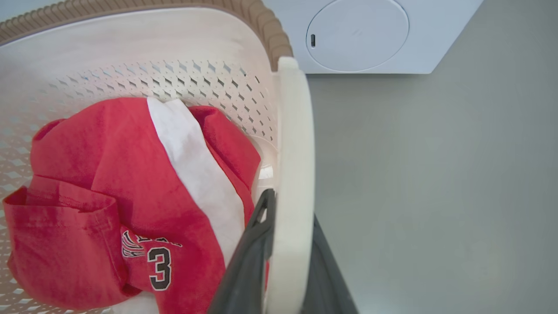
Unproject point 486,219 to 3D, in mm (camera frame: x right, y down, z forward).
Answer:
(194, 57, 192)

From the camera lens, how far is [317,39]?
0.672 feet

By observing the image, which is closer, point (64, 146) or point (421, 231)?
point (64, 146)

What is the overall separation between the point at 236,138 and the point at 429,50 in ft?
0.686

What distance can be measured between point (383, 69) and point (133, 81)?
0.247m

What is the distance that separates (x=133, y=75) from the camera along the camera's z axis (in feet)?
0.505

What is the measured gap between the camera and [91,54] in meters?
0.136

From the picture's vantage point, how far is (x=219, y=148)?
0.178 m

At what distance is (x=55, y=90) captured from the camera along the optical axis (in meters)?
0.159

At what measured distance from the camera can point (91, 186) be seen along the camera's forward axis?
16.2 cm

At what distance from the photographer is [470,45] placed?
23.0 cm

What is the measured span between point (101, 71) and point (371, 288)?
28.9 cm

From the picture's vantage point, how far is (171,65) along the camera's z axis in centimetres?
14.4

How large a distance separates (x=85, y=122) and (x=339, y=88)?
249mm

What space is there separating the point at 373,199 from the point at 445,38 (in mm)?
167

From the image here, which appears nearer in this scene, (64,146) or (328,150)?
(64,146)

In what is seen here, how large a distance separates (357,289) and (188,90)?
231 mm

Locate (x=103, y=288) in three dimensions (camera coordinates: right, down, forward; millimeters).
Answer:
(-131, 96, 151)

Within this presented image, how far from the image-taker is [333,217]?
0.219 m

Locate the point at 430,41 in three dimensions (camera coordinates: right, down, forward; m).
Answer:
(0.144, -0.111, 0.197)

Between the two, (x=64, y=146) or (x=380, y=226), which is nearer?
(x=64, y=146)
